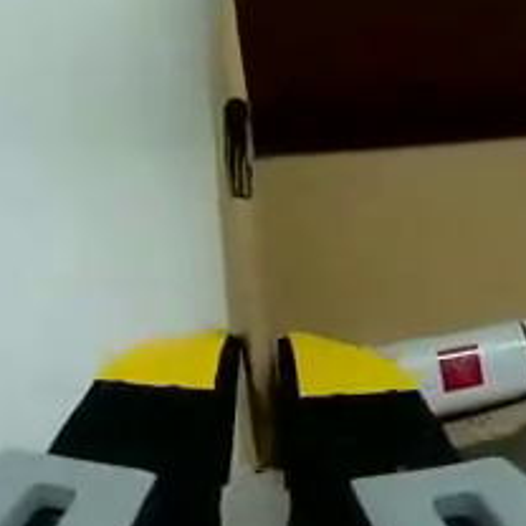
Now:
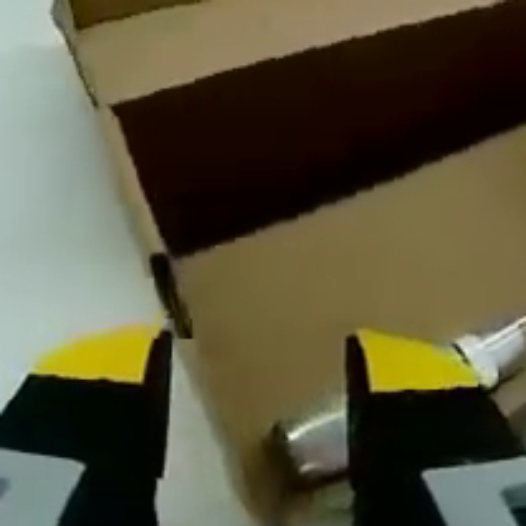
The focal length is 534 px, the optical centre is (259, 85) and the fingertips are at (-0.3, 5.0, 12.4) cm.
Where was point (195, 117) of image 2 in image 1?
out of view
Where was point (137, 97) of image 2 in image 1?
out of view
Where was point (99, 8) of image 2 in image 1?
out of view
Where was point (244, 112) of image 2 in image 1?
[365, 8]
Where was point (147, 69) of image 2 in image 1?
out of view
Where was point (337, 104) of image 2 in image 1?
[460, 34]
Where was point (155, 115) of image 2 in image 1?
out of view
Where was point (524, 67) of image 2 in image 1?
out of view
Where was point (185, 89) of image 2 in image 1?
out of view
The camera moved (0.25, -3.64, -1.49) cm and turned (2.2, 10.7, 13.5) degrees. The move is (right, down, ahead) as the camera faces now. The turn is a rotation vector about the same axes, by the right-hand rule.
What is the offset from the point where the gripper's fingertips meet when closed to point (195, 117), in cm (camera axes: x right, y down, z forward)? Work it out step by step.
Same point in image 1: out of view, so can't triangulate
Depth by eye ≈ 20.7 cm
Right of the camera = (x - centre x) · depth / focal length = (195 - 259) · 20.7 / 534 = -2.5 cm
Down from the camera = (y - centre y) · depth / focal length = (117 - 85) · 20.7 / 534 = 1.2 cm
Offset = (right, down, depth) - fingertips = (-2.5, 1.2, 20.7) - (-0.3, 5.0, 12.4) = (-2.2, -3.8, 8.3) cm
Between the fingers? no
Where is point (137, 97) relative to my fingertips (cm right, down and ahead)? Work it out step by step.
Same point in image 1: out of view, so can't triangulate
Depth by eye ≈ 19.0 cm
Right of the camera = (x - centre x) · depth / focal length = (137 - 259) · 19.0 / 534 = -4.3 cm
Down from the camera = (y - centre y) · depth / focal length = (97 - 85) · 19.0 / 534 = 0.4 cm
Offset = (right, down, depth) - fingertips = (-4.3, 0.4, 19.0) - (-0.3, 5.0, 12.4) = (-4.0, -4.6, 6.6) cm
Between the fingers? no
